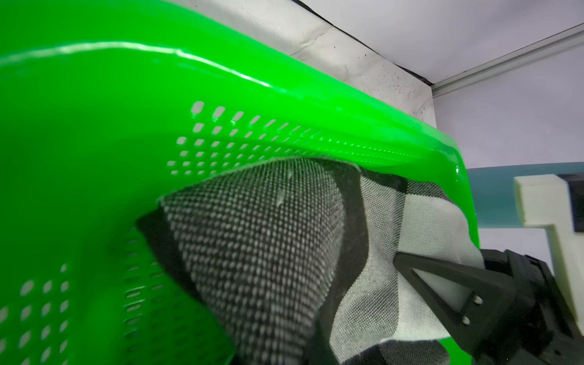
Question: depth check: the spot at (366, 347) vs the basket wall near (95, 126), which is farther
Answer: the spot at (366, 347)

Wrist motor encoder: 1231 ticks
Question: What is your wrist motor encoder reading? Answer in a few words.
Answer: 1231 ticks

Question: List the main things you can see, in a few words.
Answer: Green basket, checked cloth, black gripper

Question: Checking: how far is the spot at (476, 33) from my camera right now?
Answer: 0.328 m

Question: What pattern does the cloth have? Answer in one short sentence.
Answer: The cloth has a black, grey and white checked pattern.

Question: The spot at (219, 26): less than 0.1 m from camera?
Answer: yes

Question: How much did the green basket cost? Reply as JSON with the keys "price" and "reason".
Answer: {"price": null, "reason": "I can't tell the price from a photo."}

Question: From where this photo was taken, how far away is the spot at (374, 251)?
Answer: 0.169 m

